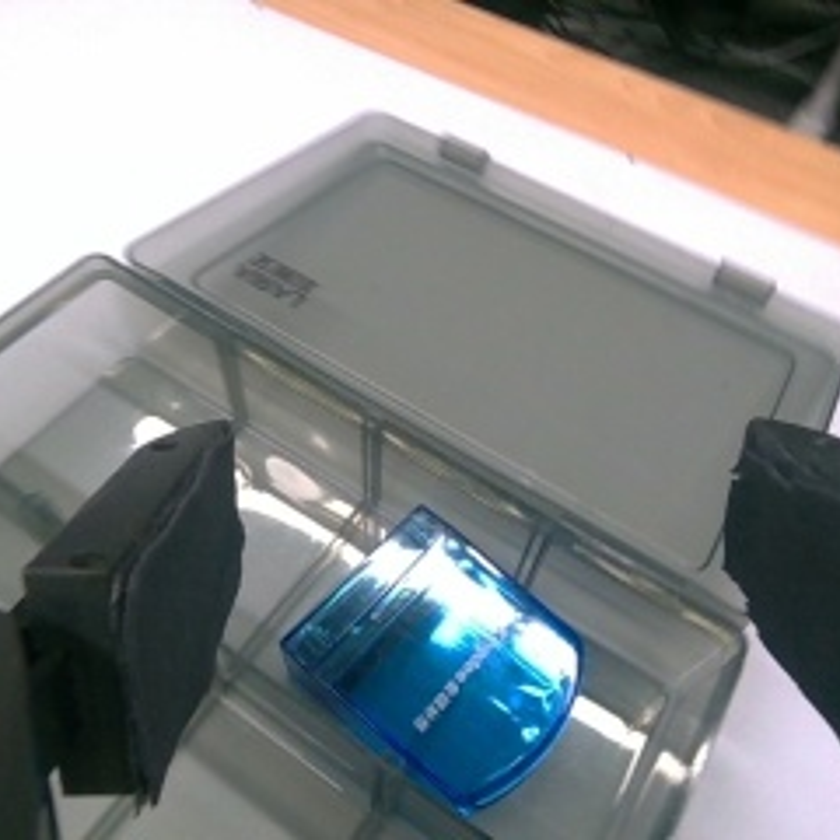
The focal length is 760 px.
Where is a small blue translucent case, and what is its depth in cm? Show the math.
Pixel: (435, 670)
Opposite edges: (345, 581), (544, 752)
Size in pixels = sqrt((544 - 345)^2 + (752 - 581)^2) = 262 px
Actual size ≈ 5.8 cm
Distance = focal length * actual size / size in pixels = 760 * 5.8 / 262 = 16.8 cm
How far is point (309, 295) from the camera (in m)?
0.26
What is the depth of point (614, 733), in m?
0.19
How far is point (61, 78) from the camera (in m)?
0.33
